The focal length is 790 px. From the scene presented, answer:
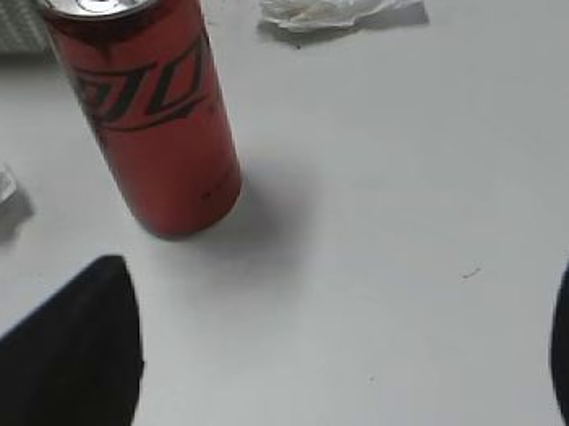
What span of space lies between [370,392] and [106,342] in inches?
9.65

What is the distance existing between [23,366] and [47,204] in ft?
1.095

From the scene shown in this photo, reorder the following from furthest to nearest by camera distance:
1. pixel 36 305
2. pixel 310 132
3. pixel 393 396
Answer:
1. pixel 310 132
2. pixel 36 305
3. pixel 393 396

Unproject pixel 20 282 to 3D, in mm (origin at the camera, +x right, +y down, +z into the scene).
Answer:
(-122, 32, 389)

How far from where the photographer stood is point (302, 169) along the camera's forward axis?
0.407m

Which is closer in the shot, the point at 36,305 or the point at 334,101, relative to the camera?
the point at 36,305

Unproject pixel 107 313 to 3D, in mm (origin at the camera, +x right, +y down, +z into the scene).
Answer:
(-23, 13, 109)

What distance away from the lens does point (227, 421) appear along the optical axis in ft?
1.119

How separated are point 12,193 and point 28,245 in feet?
0.111

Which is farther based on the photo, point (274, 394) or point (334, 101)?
point (334, 101)

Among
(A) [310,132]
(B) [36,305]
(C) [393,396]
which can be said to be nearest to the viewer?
(C) [393,396]

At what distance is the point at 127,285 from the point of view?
0.387 ft

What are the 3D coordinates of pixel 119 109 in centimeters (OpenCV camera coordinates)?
(-6.3, -4.0, 31.1)

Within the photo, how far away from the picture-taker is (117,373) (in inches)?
4.50

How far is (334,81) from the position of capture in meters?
0.437

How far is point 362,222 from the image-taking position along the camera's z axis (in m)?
0.385

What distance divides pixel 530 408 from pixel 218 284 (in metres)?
0.148

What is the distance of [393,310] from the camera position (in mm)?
359

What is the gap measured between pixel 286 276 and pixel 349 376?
2.24 inches

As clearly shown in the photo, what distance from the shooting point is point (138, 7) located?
10.83 inches

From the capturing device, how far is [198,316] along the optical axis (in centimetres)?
36.8

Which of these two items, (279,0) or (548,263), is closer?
(548,263)

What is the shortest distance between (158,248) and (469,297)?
14.9 cm
